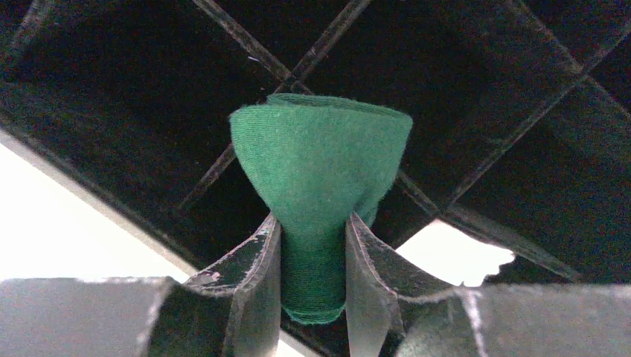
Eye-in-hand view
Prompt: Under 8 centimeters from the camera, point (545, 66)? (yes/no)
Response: No.

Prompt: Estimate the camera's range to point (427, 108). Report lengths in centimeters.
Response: Around 18.1 centimeters.

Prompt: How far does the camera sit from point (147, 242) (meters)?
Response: Around 0.123 meters.

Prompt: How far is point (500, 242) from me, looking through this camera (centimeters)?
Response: Around 15.8 centimeters.

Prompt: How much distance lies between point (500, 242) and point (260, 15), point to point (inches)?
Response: Around 6.6 inches.

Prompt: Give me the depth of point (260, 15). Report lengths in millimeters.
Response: Around 165 millimeters.

